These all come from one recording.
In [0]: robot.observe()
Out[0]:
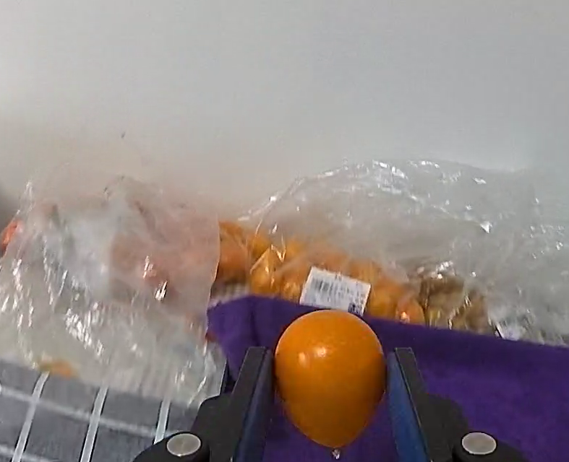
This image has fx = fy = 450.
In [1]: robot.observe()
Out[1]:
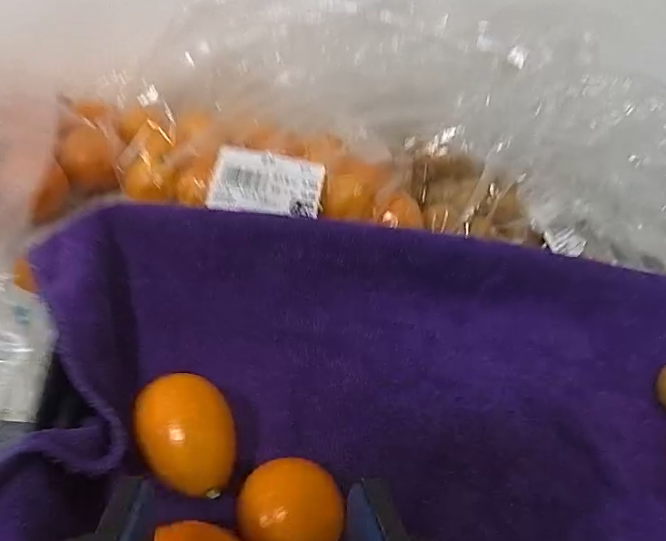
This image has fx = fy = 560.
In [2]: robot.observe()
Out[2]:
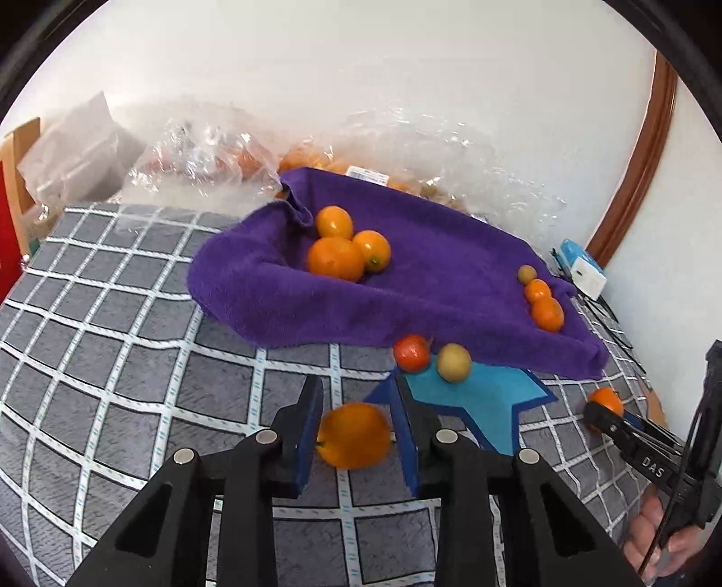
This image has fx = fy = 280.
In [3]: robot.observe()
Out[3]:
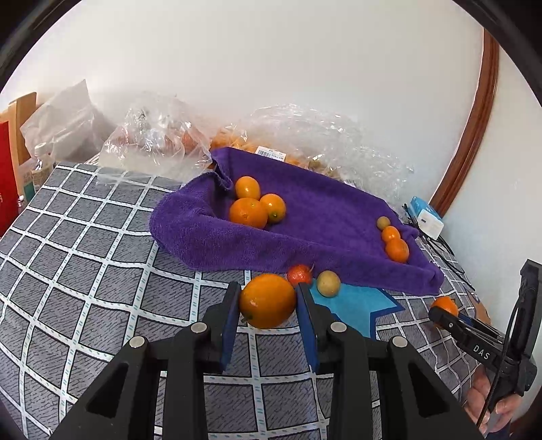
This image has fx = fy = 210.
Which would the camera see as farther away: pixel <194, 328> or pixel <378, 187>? Pixel <378, 187>.
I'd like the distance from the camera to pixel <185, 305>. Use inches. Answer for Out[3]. Roughly 5.5 inches.
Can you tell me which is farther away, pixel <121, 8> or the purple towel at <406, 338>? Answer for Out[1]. Pixel <121, 8>.
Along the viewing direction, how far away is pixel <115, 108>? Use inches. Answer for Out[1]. Roughly 11.6 inches.
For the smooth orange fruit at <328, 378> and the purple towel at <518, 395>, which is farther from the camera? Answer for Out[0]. The purple towel.
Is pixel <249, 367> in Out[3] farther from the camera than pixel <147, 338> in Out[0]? No.
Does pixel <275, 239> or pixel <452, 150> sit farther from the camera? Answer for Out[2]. Pixel <452, 150>.
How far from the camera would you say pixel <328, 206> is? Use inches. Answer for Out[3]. Roughly 13.2 inches.
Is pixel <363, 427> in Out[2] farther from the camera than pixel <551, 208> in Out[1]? No.
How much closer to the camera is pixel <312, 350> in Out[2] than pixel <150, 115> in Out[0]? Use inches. 11.3 inches.
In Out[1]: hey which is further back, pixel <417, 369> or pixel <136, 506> Pixel <417, 369>.
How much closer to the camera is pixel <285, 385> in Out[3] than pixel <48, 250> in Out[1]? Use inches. 3.6 inches.
